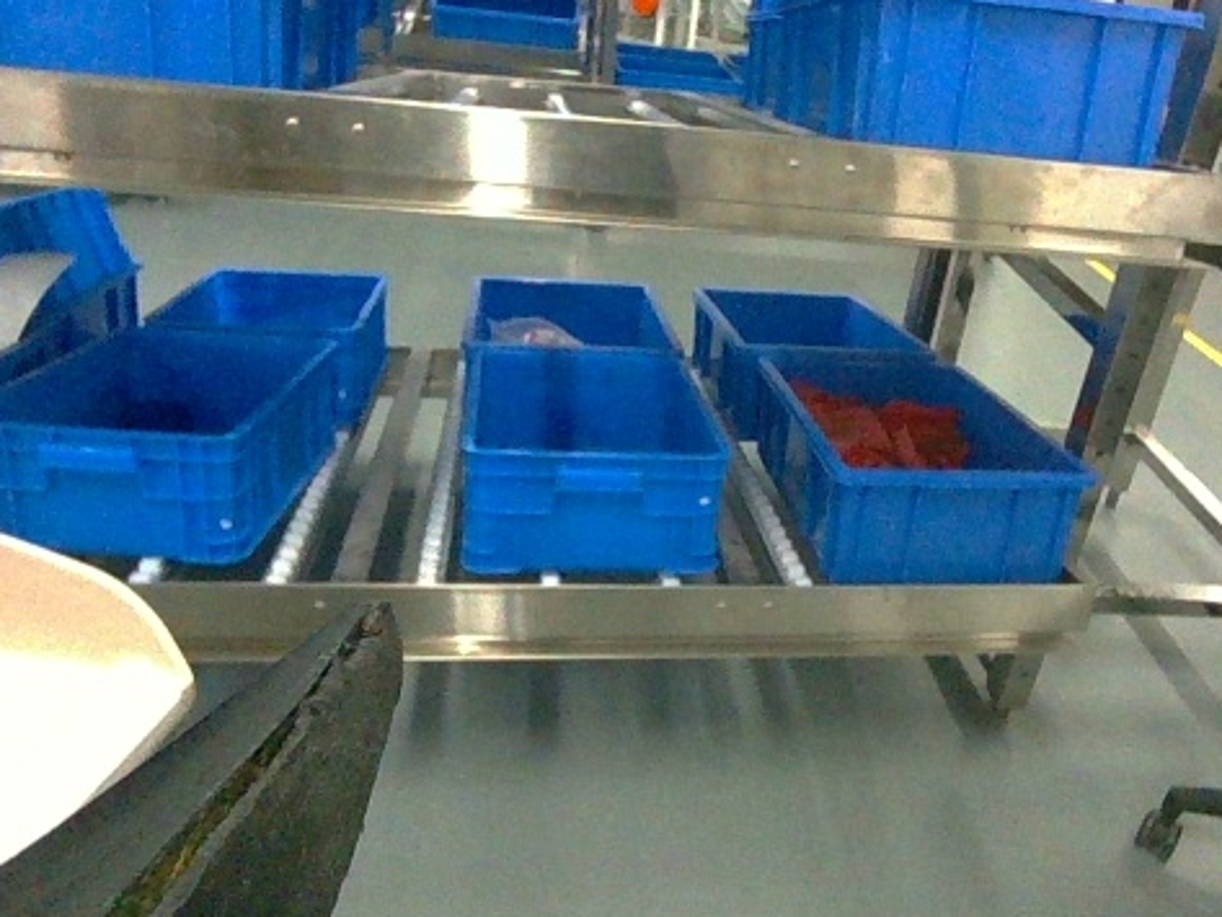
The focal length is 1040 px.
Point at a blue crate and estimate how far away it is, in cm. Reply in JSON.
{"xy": [993, 523], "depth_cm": 130.4}
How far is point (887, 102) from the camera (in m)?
1.05
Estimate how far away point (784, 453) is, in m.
1.52
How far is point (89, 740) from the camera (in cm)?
26.8
